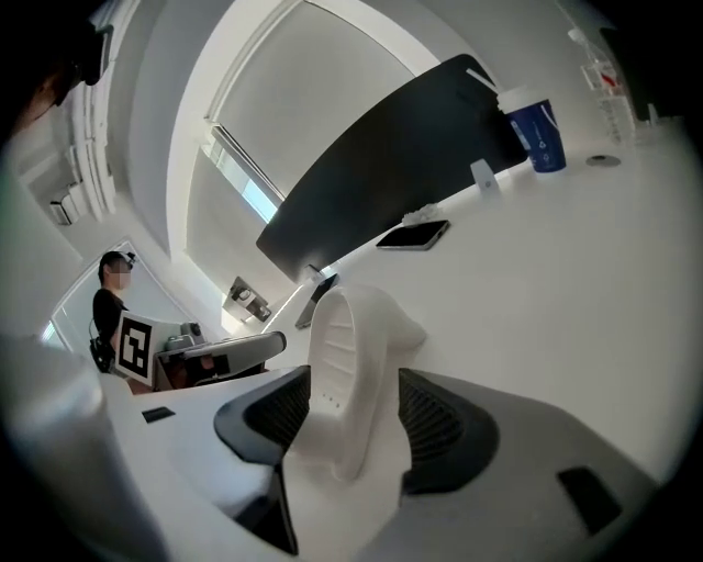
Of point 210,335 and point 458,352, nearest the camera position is point 458,352.
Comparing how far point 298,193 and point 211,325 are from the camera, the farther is point 211,325.
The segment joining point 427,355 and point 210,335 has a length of 1.862 meters.
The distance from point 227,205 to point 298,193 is 0.673 meters.
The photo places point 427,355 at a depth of 0.133 meters.
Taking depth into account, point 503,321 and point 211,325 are 1.982 meters apart.
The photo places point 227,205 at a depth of 0.735 meters.
